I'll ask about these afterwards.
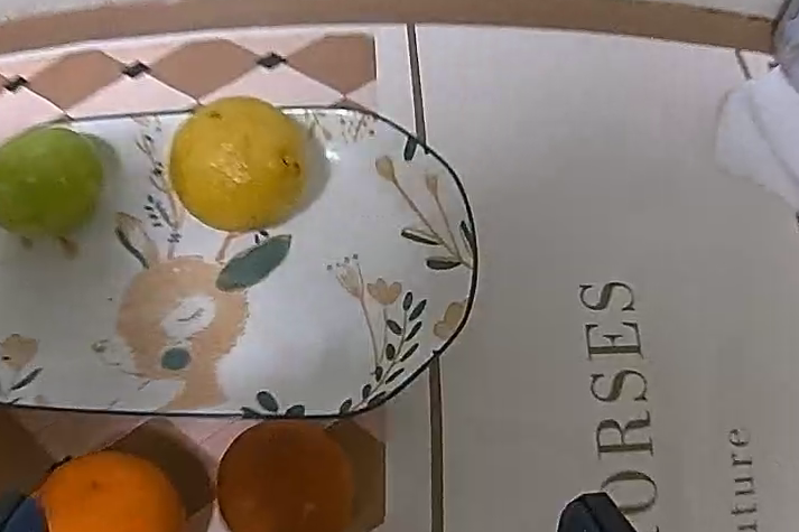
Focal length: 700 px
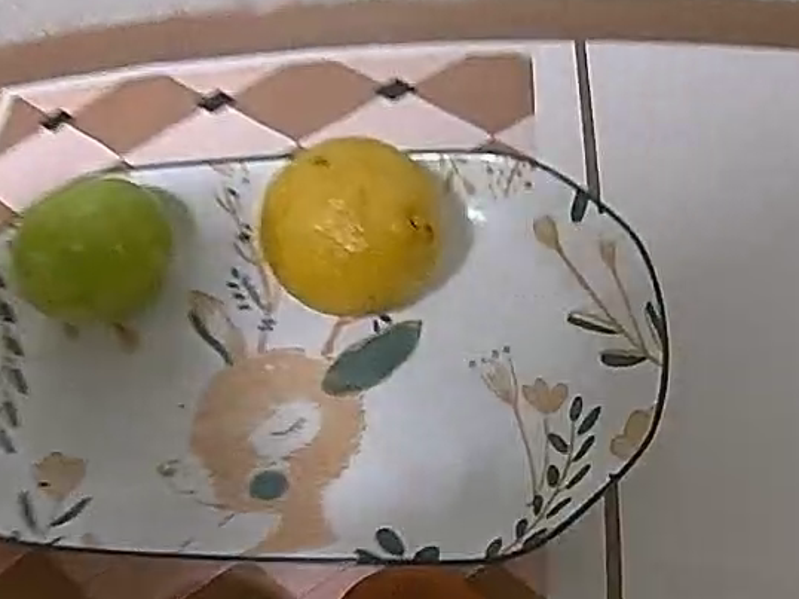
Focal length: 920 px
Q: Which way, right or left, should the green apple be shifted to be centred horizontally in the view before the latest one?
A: right
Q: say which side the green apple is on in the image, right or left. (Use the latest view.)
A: left
